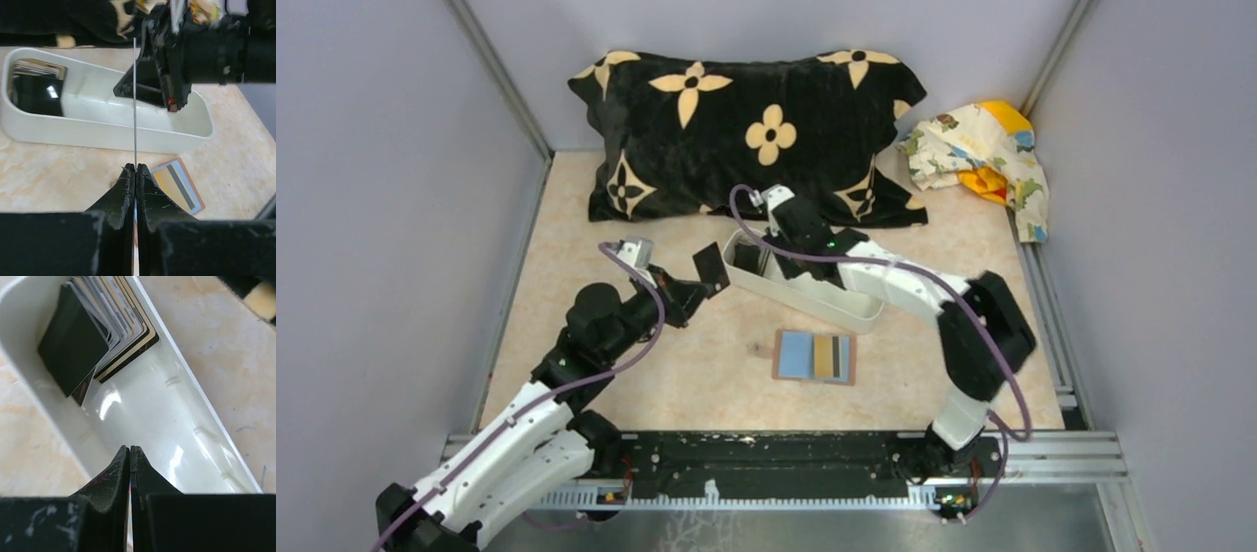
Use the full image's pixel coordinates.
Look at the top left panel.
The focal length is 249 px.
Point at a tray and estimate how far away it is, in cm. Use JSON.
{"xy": [78, 138], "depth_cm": 35.5}
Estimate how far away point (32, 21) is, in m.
0.377
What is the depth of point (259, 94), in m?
0.773
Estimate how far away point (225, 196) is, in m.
0.497
